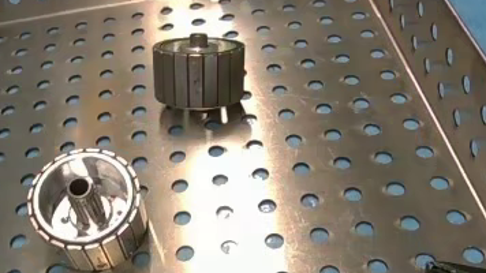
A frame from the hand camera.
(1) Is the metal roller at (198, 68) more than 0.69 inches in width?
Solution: yes
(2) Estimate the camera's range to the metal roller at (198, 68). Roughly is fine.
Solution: 21 centimetres
